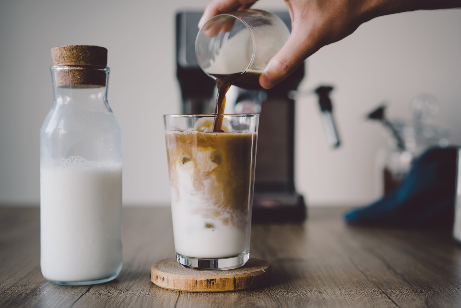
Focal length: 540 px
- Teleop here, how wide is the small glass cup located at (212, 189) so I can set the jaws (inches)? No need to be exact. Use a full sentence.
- A gripper closing on the small glass cup located at (212, 189) needs an opening of about 3 in.
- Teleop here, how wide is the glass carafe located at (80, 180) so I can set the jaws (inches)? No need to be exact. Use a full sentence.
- The breadth of the glass carafe located at (80, 180) is about 3 in.
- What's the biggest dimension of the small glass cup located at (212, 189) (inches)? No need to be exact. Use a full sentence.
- The object referred to as the small glass cup located at (212, 189) is roughly 5 in long.
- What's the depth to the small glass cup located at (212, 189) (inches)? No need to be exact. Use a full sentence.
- The camera is separated from the small glass cup located at (212, 189) by 18 in.
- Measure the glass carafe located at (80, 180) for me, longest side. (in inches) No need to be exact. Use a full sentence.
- The longest measurement of the glass carafe located at (80, 180) is around 7 in.
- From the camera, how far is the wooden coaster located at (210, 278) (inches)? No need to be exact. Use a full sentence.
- From the lens, the wooden coaster located at (210, 278) is about 18 in away.
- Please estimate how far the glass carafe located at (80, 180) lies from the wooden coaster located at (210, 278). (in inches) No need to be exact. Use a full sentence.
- The Euclidean distance from the glass carafe located at (80, 180) to the wooden coaster located at (210, 278) measures 5 in.
